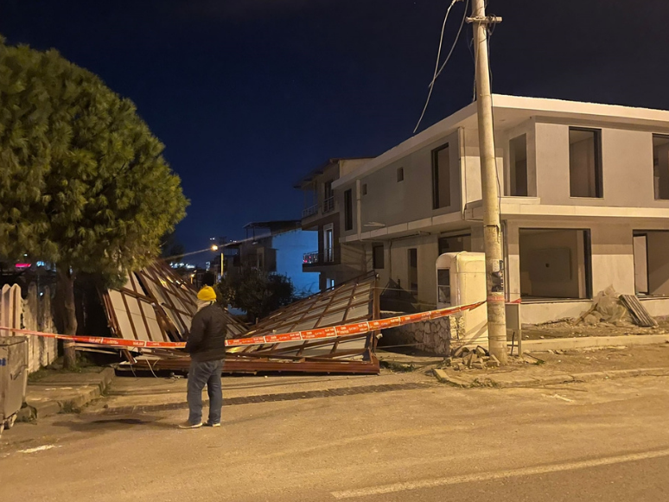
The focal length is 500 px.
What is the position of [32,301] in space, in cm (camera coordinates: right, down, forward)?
(-497, 83, 828)

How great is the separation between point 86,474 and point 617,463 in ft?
15.6

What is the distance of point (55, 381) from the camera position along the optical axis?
25.2 feet

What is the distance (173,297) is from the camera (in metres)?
14.3

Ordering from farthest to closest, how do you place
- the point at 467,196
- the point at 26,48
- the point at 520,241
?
the point at 520,241, the point at 467,196, the point at 26,48

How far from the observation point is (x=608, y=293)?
1421 centimetres

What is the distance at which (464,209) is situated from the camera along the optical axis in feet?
44.8

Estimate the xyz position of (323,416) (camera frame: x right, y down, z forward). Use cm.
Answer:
(-14, 208, 634)

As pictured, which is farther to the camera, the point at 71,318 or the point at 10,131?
the point at 71,318

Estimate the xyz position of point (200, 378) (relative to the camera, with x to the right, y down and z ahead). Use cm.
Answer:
(-150, 144, 566)

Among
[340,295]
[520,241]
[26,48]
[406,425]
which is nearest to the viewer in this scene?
[406,425]

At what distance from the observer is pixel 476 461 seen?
4676 millimetres

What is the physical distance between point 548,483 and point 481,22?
7798mm

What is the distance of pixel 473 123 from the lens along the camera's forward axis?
535 inches

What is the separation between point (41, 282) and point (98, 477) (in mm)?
6218

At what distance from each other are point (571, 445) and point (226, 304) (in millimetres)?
20283

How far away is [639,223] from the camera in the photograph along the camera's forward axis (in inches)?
579

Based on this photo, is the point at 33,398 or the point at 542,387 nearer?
the point at 33,398

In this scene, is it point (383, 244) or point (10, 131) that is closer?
point (10, 131)

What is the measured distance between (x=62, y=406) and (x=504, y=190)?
1237cm

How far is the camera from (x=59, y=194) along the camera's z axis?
7.21 meters

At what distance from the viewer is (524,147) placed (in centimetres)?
1507

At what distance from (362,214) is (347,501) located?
59.1 ft
